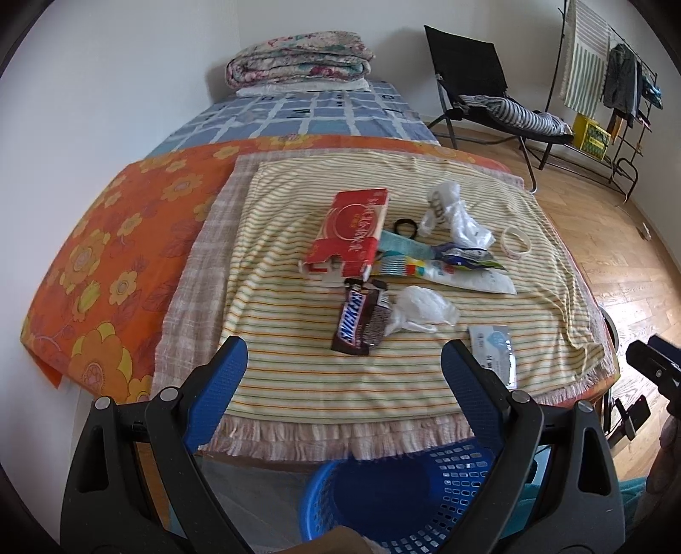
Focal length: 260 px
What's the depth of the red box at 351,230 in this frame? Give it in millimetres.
307 mm
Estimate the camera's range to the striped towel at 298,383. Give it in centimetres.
22.8 cm
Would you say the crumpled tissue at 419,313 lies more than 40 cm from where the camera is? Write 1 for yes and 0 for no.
0
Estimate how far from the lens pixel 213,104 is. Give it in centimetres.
109.5 cm
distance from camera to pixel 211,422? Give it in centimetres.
7.3 cm
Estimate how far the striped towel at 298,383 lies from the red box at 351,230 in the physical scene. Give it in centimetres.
18.0 cm
